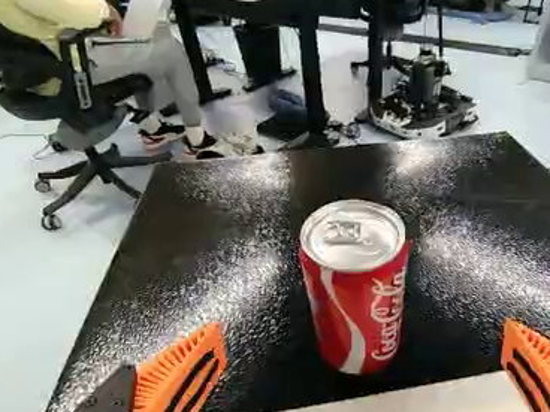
How far does the red can near <353, 291> sit from pixel <468, 217>? (in feet) Use a full sentence. -> As the crow flies, pixel <468, 217> to the red can near <353, 291> is 0.7 ft.
How far does pixel <259, 6> sit from pixel <538, 76>? (in feet) Tell me briefly. -> As the crow flies, pixel <538, 76> to pixel <259, 6> is 8.5 ft.
How far does pixel <33, 50> sit from pixel <0, 223>? (in feet) Tell me briefly. -> As the crow flies, pixel <0, 223> to pixel <33, 50> is 3.1 ft.
How far does pixel <325, 273> sit from pixel <76, 81>? (in feet) Tell me briefly. -> As the crow flies, pixel <76, 81> to pixel <325, 273> is 5.2 ft.
Of the red can near <353, 291> and pixel <33, 50>, which sits deeper in the scene? Use a full sentence. -> Between the red can near <353, 291> and pixel <33, 50>, the object deeper in the scene is pixel <33, 50>.
